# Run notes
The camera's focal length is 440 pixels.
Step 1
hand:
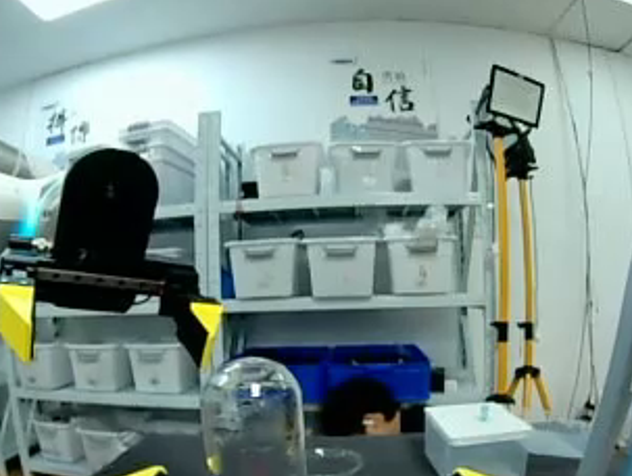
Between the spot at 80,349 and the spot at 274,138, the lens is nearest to the spot at 80,349.
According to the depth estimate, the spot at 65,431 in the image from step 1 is 1.80m from the camera.
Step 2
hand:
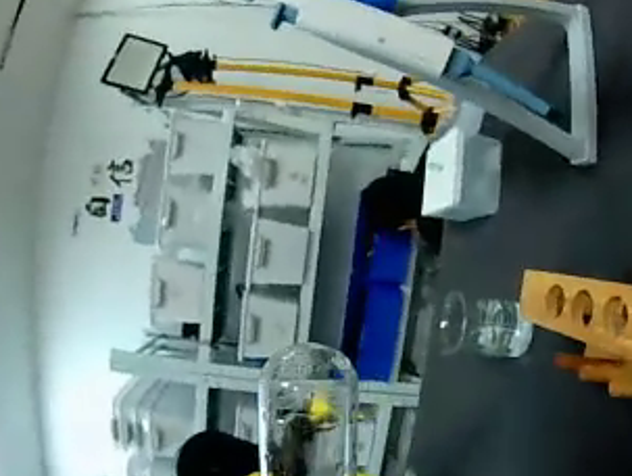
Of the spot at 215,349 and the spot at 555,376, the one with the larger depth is the spot at 215,349.
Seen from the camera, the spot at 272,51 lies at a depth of 2.39m.
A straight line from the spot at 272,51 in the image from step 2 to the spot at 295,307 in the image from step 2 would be 1.50m long.
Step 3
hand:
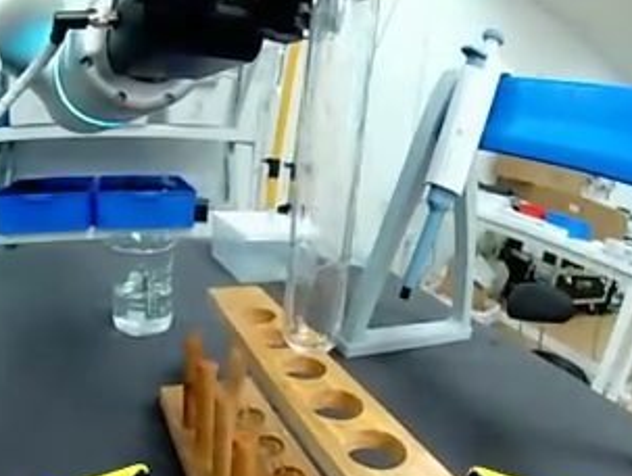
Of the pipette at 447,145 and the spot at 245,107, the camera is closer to the pipette at 447,145.
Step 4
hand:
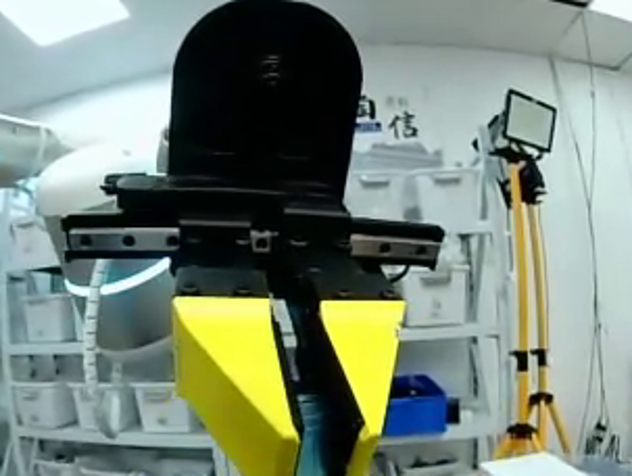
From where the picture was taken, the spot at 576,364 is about 2.11m away.
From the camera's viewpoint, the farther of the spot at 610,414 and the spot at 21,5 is the spot at 610,414.
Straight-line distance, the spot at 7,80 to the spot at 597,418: 4.24m.
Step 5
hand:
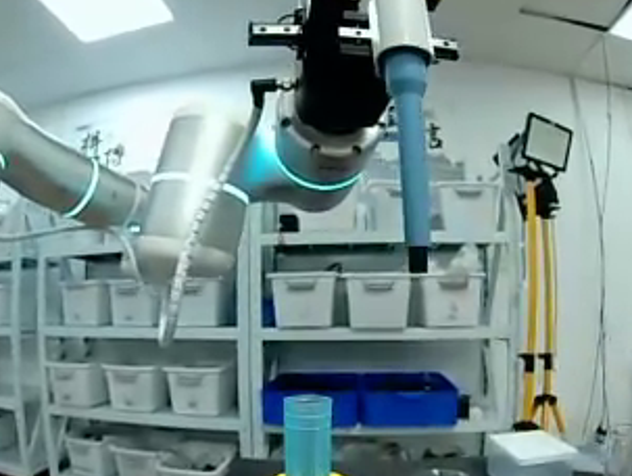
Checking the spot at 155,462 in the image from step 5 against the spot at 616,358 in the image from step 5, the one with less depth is the spot at 155,462 in the image from step 5.
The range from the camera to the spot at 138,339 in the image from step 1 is 2.28m.
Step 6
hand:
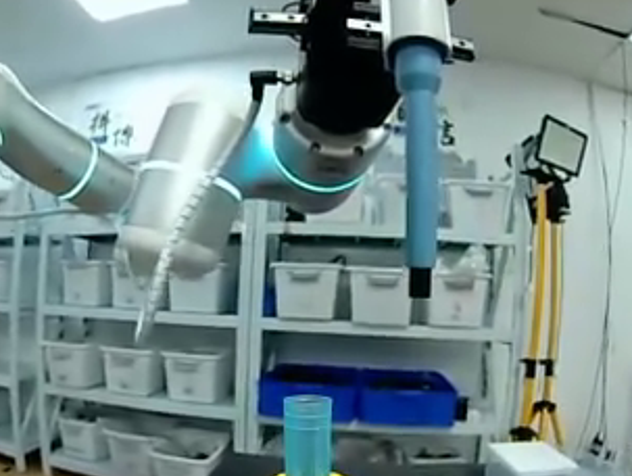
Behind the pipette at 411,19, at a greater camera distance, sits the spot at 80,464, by 1.70m.
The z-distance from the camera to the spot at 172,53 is 2.68m.
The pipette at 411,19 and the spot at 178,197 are 0.27m apart.
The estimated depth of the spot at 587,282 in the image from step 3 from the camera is 3.06m.
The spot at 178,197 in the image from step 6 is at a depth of 0.37m.
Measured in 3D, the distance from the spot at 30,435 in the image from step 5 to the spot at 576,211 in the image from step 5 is 3.64m.
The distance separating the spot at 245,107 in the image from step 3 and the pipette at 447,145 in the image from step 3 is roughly 2.01m.
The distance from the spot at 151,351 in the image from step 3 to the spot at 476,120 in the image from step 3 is 0.32m.
